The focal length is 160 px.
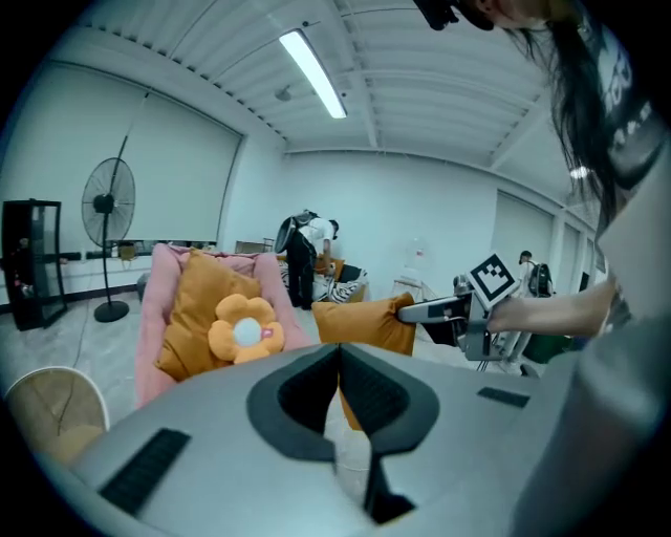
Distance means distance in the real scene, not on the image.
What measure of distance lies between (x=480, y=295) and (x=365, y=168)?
9.376 ft

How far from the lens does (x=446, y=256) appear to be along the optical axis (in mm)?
2092

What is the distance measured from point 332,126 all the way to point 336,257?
2.238 meters

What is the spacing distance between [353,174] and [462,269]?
7.698ft

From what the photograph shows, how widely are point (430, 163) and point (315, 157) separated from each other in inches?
82.75

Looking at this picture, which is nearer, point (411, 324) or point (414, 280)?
point (411, 324)

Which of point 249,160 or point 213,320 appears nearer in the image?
point 213,320

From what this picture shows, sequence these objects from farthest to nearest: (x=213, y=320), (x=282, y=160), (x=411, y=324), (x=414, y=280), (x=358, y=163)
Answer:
(x=282, y=160) → (x=358, y=163) → (x=414, y=280) → (x=213, y=320) → (x=411, y=324)

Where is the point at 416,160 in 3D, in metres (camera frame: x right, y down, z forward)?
(1.319, -1.702, 2.133)

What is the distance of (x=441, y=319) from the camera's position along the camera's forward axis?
0.207 metres

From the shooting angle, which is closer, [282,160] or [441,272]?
[441,272]

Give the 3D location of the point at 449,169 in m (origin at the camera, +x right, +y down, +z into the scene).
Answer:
(1.807, -1.529, 1.963)

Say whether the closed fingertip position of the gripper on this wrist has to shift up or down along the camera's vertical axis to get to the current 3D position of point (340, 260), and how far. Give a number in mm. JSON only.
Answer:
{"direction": "up", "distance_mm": 126}

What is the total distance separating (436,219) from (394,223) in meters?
0.653

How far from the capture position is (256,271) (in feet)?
2.669

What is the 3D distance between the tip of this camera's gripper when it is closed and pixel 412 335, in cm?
18.1

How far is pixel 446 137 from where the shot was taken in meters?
1.628

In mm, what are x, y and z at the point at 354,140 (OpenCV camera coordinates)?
(333, -2186, 2319)

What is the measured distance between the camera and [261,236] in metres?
3.025

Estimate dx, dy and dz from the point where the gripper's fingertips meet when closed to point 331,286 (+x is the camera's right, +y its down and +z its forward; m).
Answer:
(-0.062, 0.241, 2.004)

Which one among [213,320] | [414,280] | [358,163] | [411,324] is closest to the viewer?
[411,324]

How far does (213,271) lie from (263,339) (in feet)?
1.137

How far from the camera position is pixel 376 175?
7.817ft

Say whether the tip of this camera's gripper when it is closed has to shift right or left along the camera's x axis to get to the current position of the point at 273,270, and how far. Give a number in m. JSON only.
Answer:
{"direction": "left", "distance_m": 0.350}

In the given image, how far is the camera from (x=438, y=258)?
84.10 inches

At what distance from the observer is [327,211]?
8.934 ft

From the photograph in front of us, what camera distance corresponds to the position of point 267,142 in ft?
7.888
